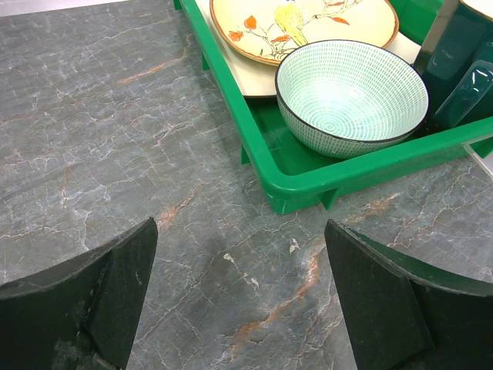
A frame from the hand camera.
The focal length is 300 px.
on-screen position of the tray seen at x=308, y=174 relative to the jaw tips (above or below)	above
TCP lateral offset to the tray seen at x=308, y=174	3.9 cm to the right
